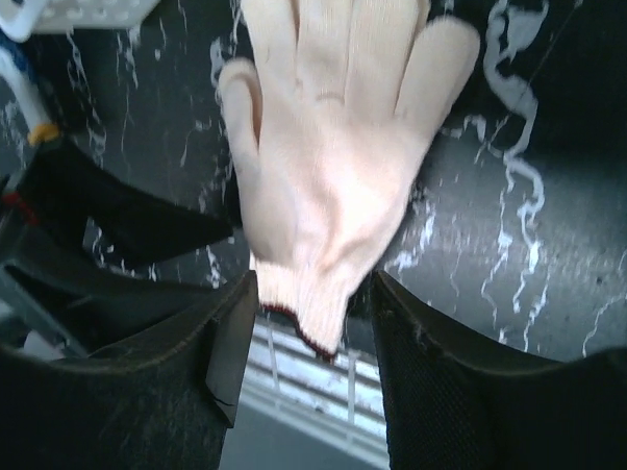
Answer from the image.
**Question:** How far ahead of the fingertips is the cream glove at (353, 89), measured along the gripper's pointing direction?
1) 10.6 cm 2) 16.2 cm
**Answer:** 1) 10.6 cm

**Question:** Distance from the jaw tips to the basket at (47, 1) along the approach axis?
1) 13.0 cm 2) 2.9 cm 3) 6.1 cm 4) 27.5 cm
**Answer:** 1) 13.0 cm

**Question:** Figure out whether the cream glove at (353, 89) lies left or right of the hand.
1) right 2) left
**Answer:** 1) right

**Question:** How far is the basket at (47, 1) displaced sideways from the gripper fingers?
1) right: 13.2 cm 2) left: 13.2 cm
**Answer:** 2) left: 13.2 cm

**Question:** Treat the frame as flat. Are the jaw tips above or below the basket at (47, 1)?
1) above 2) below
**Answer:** 2) below

